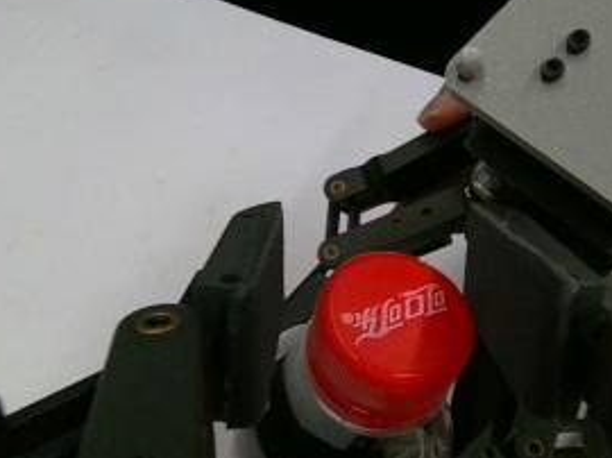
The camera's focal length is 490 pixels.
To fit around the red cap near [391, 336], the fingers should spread twenty-seven millimetres.
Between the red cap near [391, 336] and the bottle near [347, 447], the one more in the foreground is the red cap.
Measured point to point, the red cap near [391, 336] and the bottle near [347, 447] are forty-one millimetres apart.
